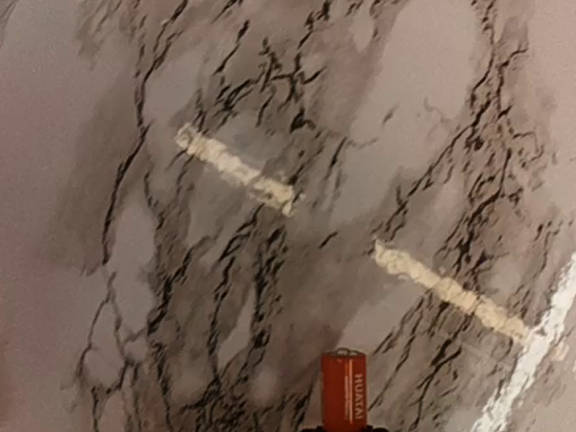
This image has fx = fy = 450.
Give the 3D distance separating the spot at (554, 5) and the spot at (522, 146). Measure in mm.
45mm
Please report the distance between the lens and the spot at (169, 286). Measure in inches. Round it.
4in
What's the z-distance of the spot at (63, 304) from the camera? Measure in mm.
114mm
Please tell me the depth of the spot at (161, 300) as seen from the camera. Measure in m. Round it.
0.11m
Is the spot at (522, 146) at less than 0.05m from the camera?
No
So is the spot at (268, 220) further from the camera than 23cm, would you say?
No
